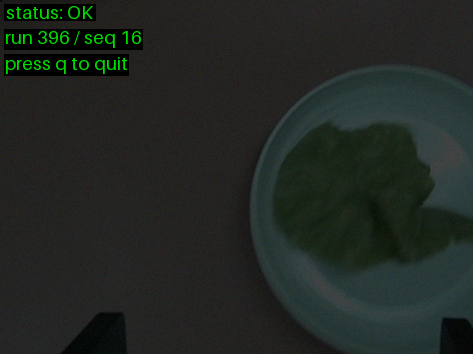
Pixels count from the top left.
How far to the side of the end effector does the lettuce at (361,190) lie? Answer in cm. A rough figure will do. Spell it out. right: four centimetres
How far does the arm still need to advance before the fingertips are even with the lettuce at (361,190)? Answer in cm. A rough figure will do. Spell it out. twenty centimetres
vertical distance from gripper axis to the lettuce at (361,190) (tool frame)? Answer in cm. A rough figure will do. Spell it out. up: one centimetre
